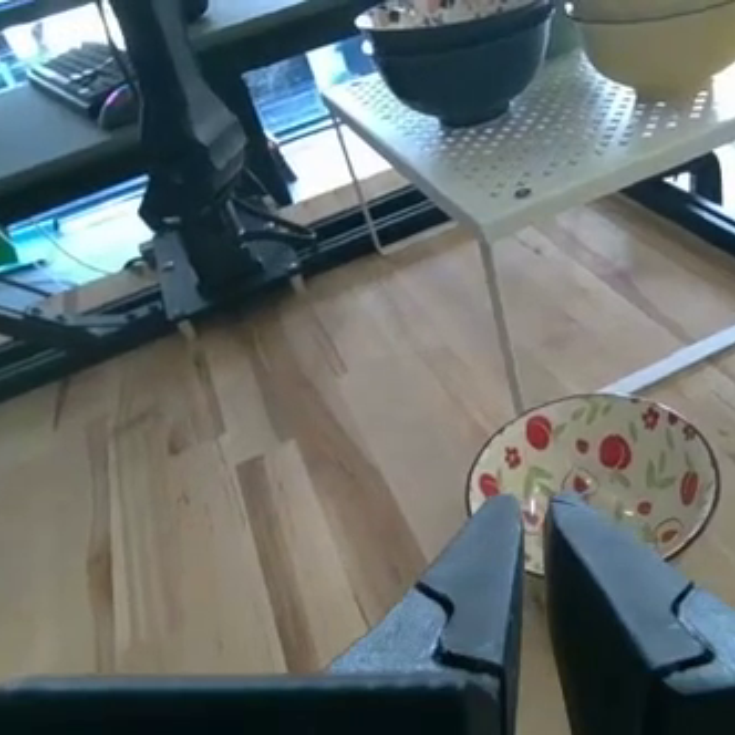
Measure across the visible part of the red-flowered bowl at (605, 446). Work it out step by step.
Real size: about 12.2 cm
Edges: (469, 497), (716, 463)
Size in pixels = sqrt((716 - 469)^2 + (497 - 463)^2) = 249 px
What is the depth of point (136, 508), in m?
0.48
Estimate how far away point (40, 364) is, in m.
0.63
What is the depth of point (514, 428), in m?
0.39
